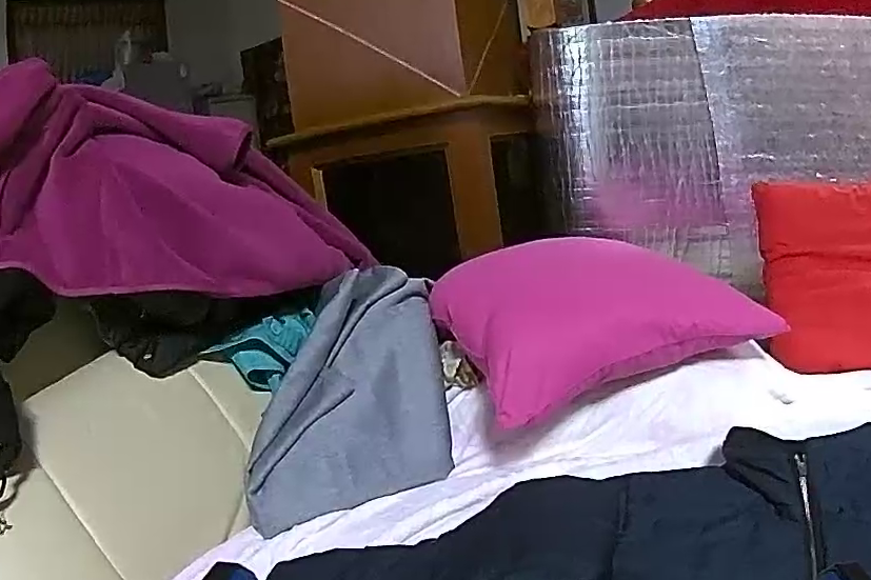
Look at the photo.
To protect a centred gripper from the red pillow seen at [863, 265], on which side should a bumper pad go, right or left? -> Right.
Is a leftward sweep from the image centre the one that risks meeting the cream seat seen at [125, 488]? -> Yes.
